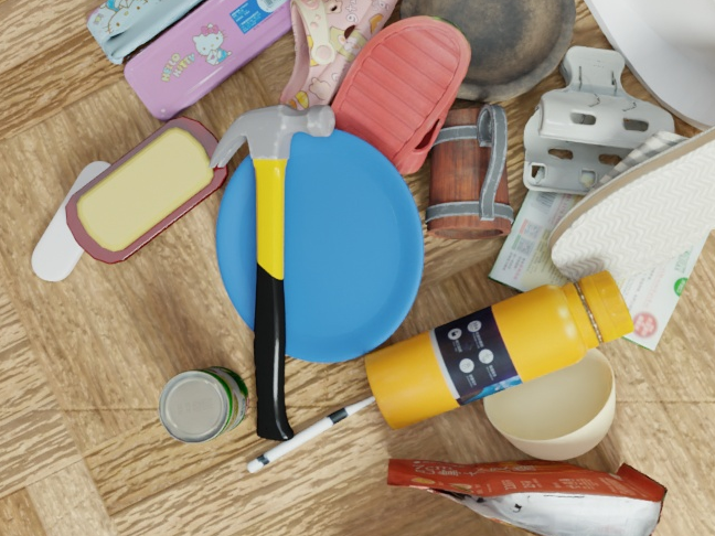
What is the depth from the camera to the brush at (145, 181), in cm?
100.6
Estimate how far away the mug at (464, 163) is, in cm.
94.3
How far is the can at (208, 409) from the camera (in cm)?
95.4
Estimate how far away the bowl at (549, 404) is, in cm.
93.2
